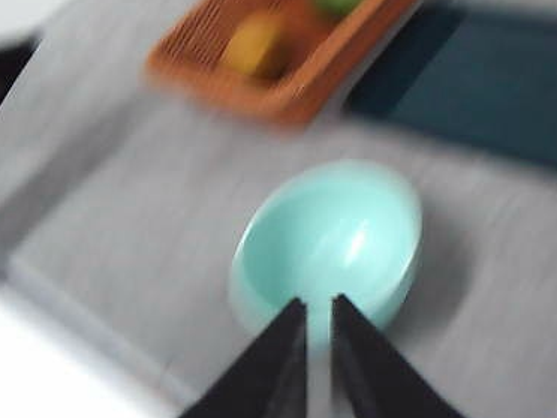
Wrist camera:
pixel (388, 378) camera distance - 9.2 centimetres
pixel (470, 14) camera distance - 60.2 centimetres
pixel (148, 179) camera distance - 61.7 centimetres
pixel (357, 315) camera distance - 11.5 centimetres
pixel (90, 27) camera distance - 84.9 centimetres
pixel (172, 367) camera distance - 47.6 centimetres
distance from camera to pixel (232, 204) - 55.8 centimetres
